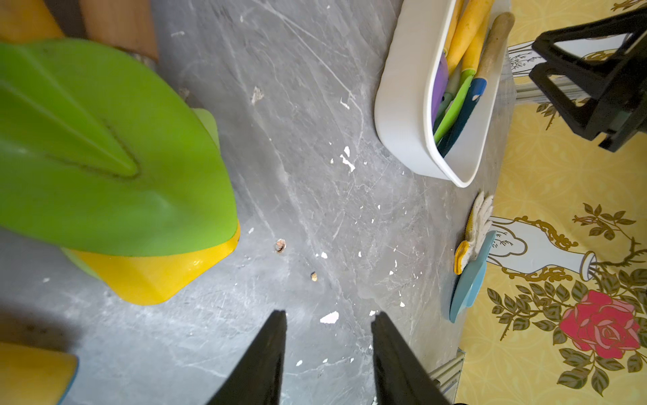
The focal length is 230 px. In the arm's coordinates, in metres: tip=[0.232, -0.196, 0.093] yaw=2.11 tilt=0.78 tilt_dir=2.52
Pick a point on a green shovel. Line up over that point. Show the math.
Green shovel: at (104, 140)
Where the gripper would land: (240, 255)
Offset right in the image ≈ -0.059 m
Offset up in the image ≈ 0.070 m
Image right, in the arm's axes = (cos(yaw), sin(yaw)) = (cos(2.11), sin(2.11)) = (-0.513, 0.858)
Image up, in the arm's axes = (-sin(yaw), cos(yaw)) = (-0.858, -0.513)
Move = offset right × image right + offset up × image up = -0.059 × (-0.513, 0.858) + 0.070 × (-0.858, -0.513) = (-0.030, -0.087) m
New position = tip + move = (0.232, -0.196) + (-0.030, -0.087) = (0.202, -0.283) m
Length of the move = √((-0.030)² + (-0.087)²) = 0.092 m
Lined up before the move (within 0.02 m)? 0.092 ≥ 0.02, so no
